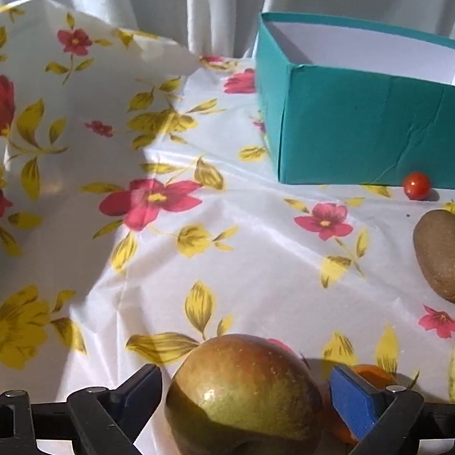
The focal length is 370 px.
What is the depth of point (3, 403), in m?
0.080
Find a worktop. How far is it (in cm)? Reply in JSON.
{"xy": [244, 262], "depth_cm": 25.5}
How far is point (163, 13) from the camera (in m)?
0.434
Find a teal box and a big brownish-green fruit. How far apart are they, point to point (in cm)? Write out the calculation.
Teal box: pixel (392, 143), depth ~ 27.7 cm
Big brownish-green fruit: pixel (244, 400), depth ~ 12.1 cm
Offset across the image ~ 20.0 cm
Depth offset = 27.7 - 12.1 = 15.6 cm
Total distance = sqrt(offset across the image**2 + depth offset**2) = sqrt(20.0**2 + 15.6**2) = 25.4 cm
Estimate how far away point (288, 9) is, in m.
0.426
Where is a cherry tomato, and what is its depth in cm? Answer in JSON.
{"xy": [417, 185], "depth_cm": 28.9}
